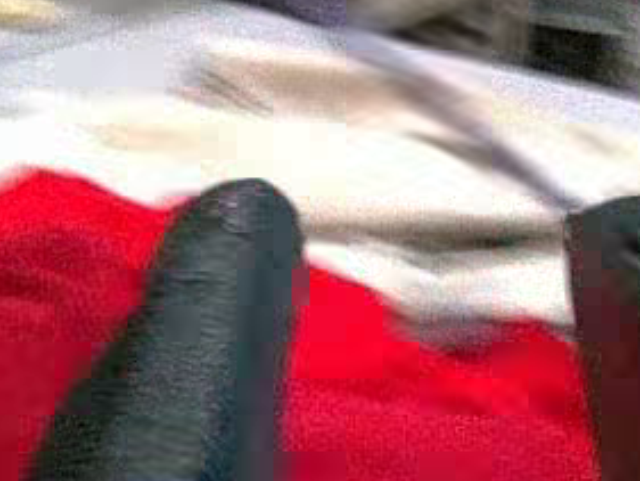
### i need the depth for point (217, 208)
I need it in centimeters. Number only.
9.0

### How far off is point (217, 208) from point (174, 279) (centimeters)? Number only.
1.4

### Between point (231, 261) and point (370, 297), how far is it (centimeters)? Number only.
28.6

### which is deeper point (486, 329) or point (64, 447)
point (486, 329)

### Of the two, point (370, 297) and point (593, 333), which is closest to the camera?
point (593, 333)

### distance from camera to point (231, 261) (centimeters)? Number only.
8.0

### Find the distance between point (174, 279) and the camera. I need it in centimeters. Number only.
7.7

### Estimate the distance that separates point (64, 447) and point (593, 333). I need it in centimeters. Number only.
5.2

